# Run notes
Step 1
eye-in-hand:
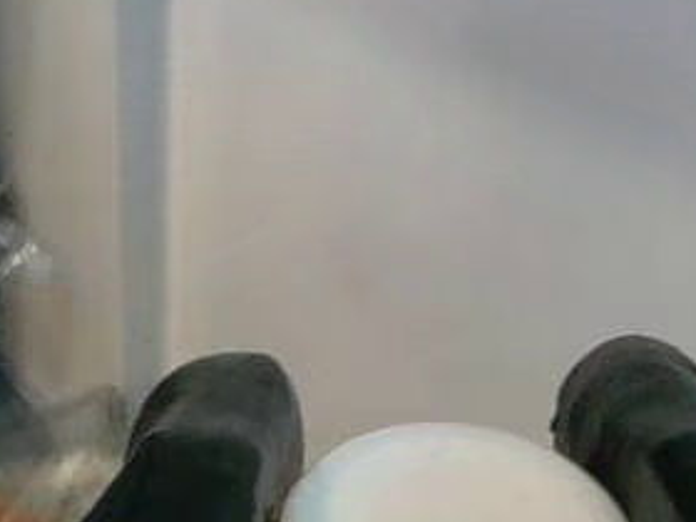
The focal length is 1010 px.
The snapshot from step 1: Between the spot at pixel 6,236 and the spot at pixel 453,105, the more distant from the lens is the spot at pixel 6,236.
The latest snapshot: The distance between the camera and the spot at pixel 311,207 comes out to 36.9 centimeters.
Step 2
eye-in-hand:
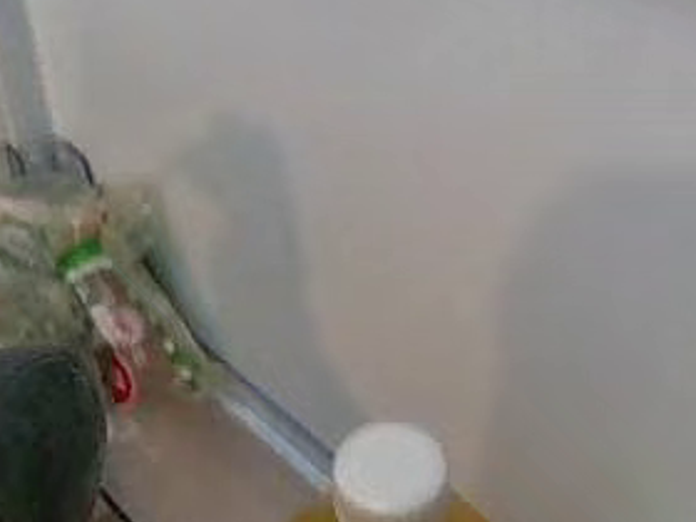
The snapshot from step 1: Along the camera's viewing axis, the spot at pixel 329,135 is 35.0 centimeters out.
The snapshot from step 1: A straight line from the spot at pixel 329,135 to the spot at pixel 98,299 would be 24.4 centimeters long.
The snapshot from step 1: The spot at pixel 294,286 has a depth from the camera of 39.0 centimeters.
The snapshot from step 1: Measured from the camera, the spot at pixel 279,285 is 39.8 centimeters away.
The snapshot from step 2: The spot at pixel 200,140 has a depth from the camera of 45.7 centimeters.
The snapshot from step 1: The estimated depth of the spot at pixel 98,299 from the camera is 54.7 centimeters.
